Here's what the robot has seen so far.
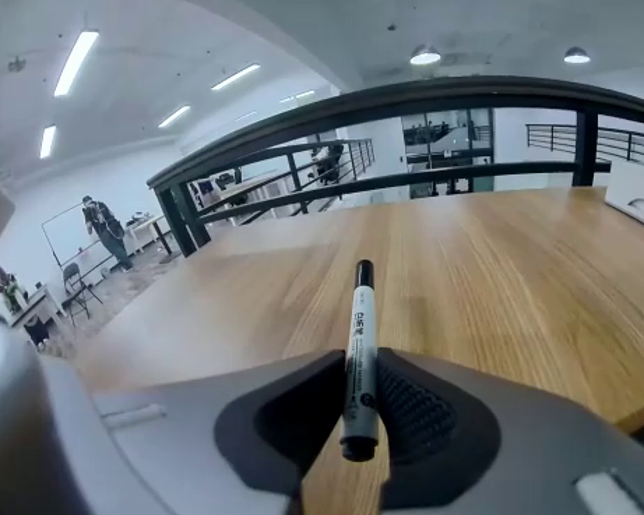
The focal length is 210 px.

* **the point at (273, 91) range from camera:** 152.4 inches
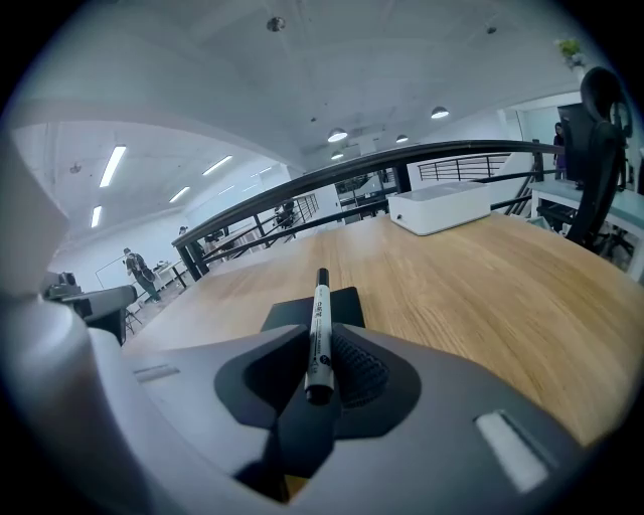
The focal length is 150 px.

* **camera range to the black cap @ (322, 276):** 6.4 inches
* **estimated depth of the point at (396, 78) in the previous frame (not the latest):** 171.5 inches
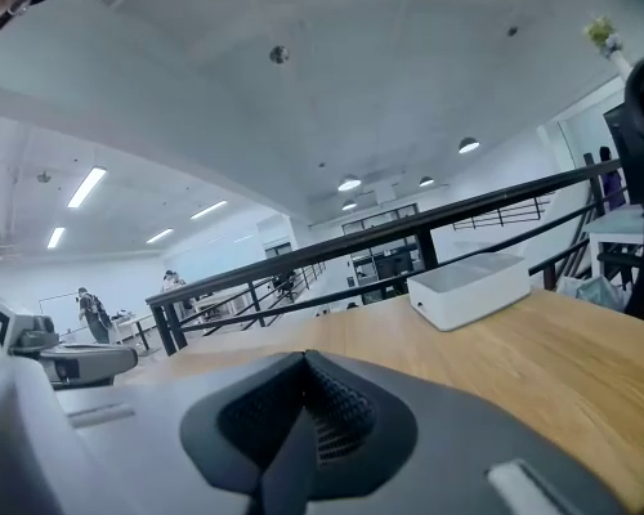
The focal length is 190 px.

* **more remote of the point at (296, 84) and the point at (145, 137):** the point at (296, 84)
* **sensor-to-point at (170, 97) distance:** 47.6 inches
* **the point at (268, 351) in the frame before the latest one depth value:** 2.5 inches
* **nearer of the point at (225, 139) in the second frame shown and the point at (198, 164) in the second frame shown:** the point at (225, 139) in the second frame shown
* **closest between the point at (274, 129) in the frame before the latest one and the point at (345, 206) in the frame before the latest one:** the point at (274, 129) in the frame before the latest one
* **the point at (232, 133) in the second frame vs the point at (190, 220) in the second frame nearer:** the point at (232, 133) in the second frame
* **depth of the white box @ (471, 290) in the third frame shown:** 13.7 inches
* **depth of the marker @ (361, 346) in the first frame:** 4.5 inches
